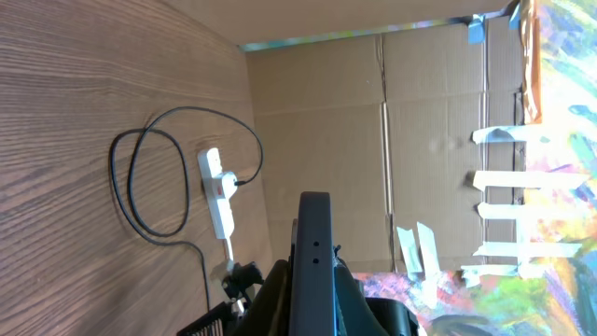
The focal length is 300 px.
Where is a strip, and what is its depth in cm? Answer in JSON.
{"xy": [525, 133], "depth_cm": 92.7}
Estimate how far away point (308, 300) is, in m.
0.072
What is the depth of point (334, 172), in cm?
103.1
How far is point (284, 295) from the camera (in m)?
0.069
